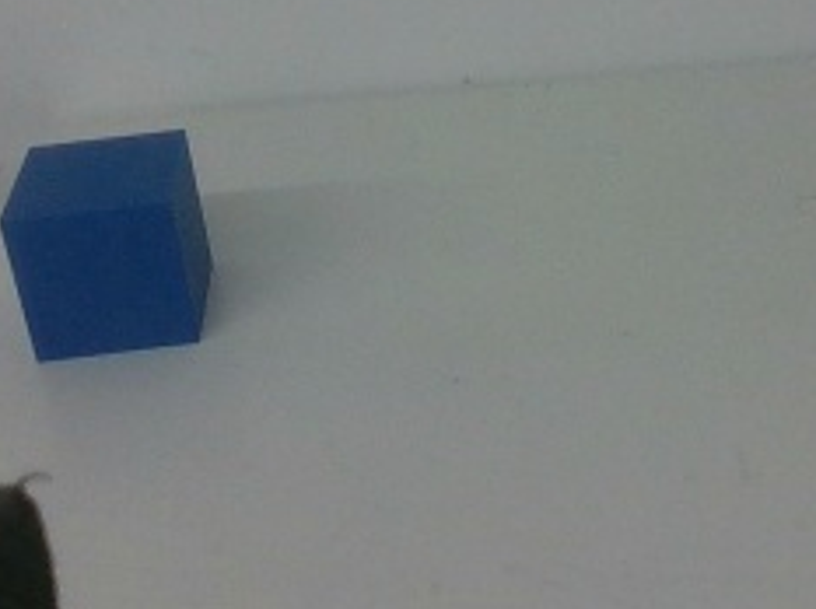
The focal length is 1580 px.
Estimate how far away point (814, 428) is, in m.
0.423
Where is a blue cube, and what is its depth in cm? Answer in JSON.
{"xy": [103, 222], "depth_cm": 46.3}
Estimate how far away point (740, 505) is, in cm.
39.9
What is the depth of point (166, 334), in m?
0.486
